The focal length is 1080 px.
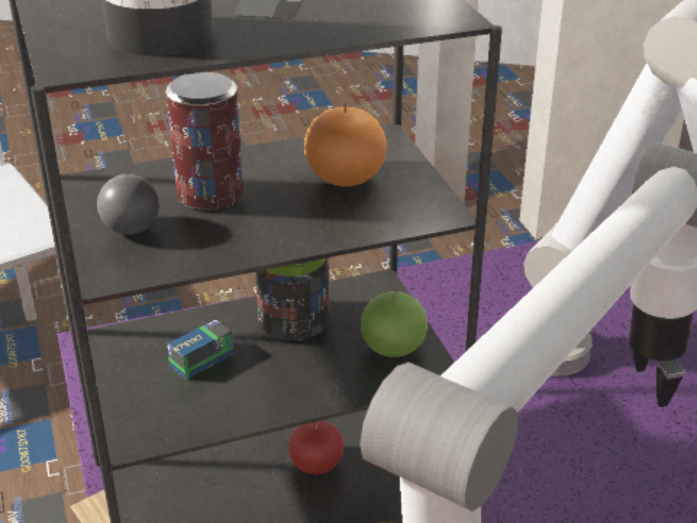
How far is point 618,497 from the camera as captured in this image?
51.31 inches

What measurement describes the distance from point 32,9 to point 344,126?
30.5 centimetres

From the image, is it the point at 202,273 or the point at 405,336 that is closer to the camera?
the point at 202,273

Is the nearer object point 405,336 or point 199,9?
point 199,9

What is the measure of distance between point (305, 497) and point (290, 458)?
6.9 centimetres

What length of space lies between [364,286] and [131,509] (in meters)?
0.382

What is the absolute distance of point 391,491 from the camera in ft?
4.286

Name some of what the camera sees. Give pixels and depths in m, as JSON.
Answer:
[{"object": "card", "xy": [271, 0], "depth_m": 0.981}, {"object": "can", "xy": [206, 141], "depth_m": 1.021}, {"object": "ball", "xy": [128, 204], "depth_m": 0.997}]

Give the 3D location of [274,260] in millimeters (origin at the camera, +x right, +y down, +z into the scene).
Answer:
(-68, -1, 999)

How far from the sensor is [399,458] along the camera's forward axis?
2.065 ft

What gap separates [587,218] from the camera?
1.347 meters

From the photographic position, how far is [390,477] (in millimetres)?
1326

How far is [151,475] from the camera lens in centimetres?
133.1

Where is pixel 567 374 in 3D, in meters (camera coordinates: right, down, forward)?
(0.303, 0.157, 1.483)

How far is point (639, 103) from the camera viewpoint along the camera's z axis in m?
1.232

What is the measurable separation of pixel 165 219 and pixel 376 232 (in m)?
0.205

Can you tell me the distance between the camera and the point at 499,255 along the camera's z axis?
5.691 feet
